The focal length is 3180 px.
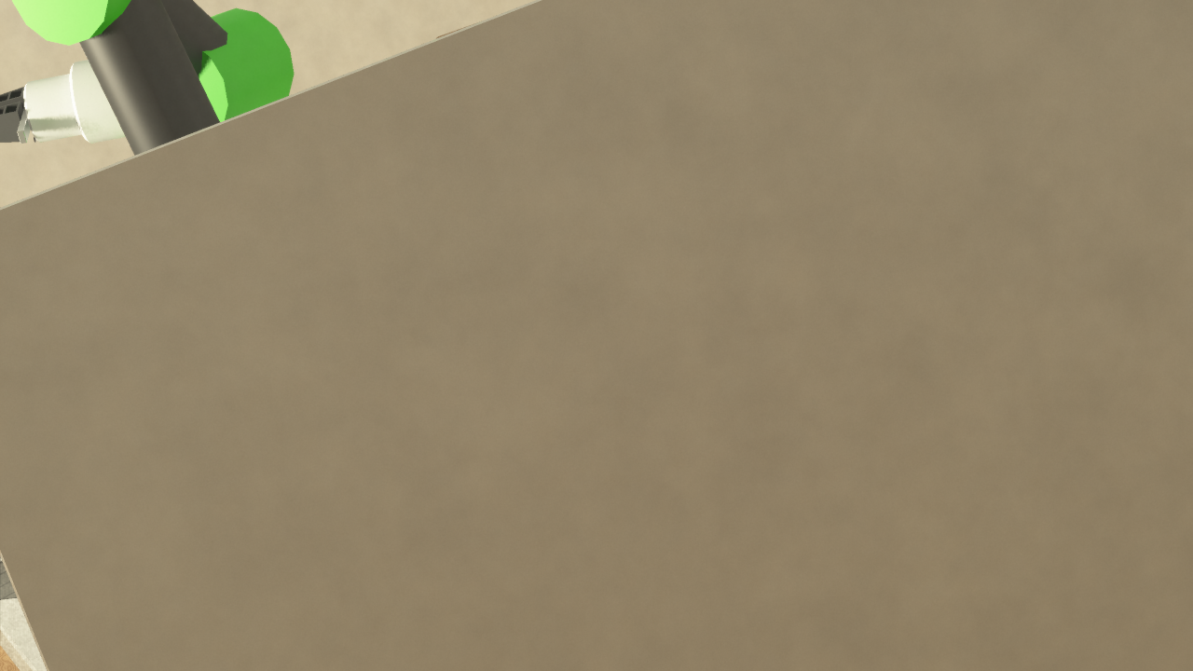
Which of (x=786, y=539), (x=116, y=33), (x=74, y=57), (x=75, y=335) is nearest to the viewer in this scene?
(x=75, y=335)

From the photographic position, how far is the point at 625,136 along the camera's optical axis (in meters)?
1.90

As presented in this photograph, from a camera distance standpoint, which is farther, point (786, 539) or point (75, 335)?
point (786, 539)

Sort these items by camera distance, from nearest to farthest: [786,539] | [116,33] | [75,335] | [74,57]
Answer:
[75,335] → [786,539] → [116,33] → [74,57]

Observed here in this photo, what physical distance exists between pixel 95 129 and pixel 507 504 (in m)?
1.09

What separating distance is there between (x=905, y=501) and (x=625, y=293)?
22.4 centimetres

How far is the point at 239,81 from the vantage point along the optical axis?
9.283 feet

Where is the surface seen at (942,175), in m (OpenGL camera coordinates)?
(0.213, 0.098, -1.959)

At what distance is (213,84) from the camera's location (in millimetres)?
2813

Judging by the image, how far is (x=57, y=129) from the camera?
2.87 meters

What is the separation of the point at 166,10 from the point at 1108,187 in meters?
1.05

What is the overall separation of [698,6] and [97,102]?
1.07m

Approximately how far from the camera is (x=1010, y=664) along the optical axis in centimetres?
199.4

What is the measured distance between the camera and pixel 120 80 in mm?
2716

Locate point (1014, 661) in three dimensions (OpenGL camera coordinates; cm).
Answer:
(26.2, -20.4, -199.4)

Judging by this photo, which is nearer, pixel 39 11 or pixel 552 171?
pixel 552 171

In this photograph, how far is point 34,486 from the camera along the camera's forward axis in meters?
1.80

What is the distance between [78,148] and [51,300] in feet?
13.13

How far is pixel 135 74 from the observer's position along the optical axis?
8.896ft

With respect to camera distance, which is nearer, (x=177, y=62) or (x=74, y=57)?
(x=177, y=62)

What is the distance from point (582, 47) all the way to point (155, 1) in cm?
92.9

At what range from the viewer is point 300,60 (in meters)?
6.00

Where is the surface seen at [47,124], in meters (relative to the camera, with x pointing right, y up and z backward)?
(-0.495, 0.190, -2.866)
